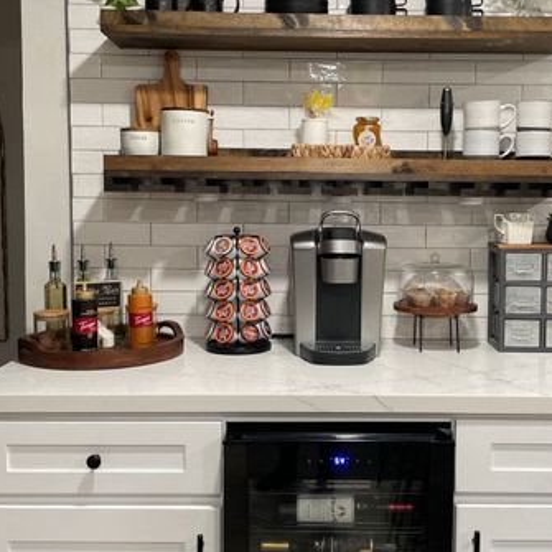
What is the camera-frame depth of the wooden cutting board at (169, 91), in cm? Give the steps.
Opposite edges: (176, 52), (136, 128)
Real span across the view ≈ 26.1 cm
Apparent span = √((176 − 136)² + (128 − 52)²) = 86 px
Focal length ≈ 790 px
Distance from the camera = focal length × real span ÷ apparent span = 790 × 26.1 ÷ 86 = 239.8 cm
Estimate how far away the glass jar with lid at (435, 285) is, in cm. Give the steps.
Opposite edges: (399, 287), (473, 287)
Real span across the view ≈ 21.5 cm
Apparent span = 473 − 399 = 74 px
Distance from the camera = focal length × real span ÷ apparent span = 790 × 21.5 ÷ 74 = 229.5 cm
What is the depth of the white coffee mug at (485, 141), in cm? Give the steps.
Opposite edges: (462, 143), (514, 143)
Real span across the view ≈ 14.9 cm
Apparent span = 514 − 462 = 52 px
Distance from the camera = focal length × real span ÷ apparent span = 790 × 14.9 ÷ 52 = 226.4 cm
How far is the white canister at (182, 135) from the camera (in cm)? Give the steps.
Opposite edges: (159, 131), (211, 131)
Real span across the view ≈ 14.5 cm
Apparent span = 211 − 159 = 52 px
Distance from the camera = focal length × real span ÷ apparent span = 790 × 14.5 ÷ 52 = 220.3 cm
